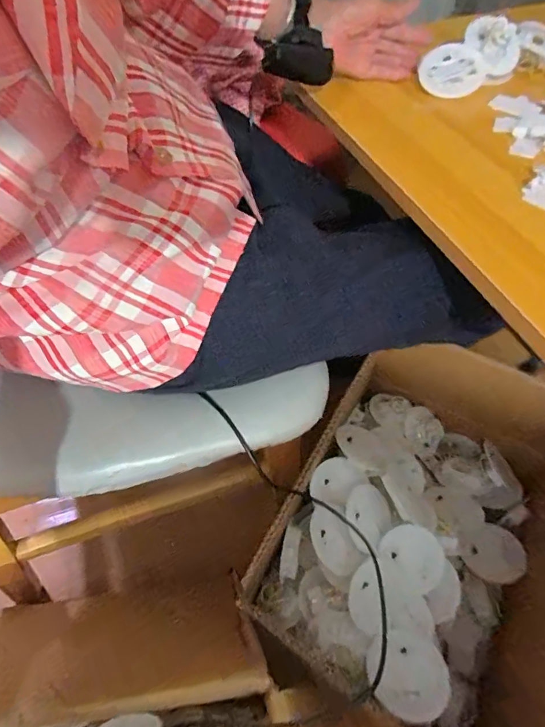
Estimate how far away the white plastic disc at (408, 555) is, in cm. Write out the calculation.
Edge pixels: (390, 530), (438, 585)
True size ≈ 7.4 cm
Size in the image = √((438 - 390)² + (585 - 530)²) = 73 px
Focal length ≈ 450 px
Depth = focal length · true size / size in the image = 450 · 7.4 / 73 = 45.6 cm
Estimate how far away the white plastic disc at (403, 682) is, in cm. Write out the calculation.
Edge pixels: (408, 630), (409, 724)
True size ≈ 8.4 cm
Size in the image = √((409 - 408)² + (724 - 630)²) = 94 px
Depth = focal length · true size / size in the image = 450 · 8.4 / 94 = 40.2 cm
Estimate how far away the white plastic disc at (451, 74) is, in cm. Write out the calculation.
Edge pixels: (417, 71), (486, 71)
True size ≈ 7.6 cm
Size in the image = 486 - 417 = 69 px
Depth = focal length · true size / size in the image = 450 · 7.6 / 69 = 49.6 cm
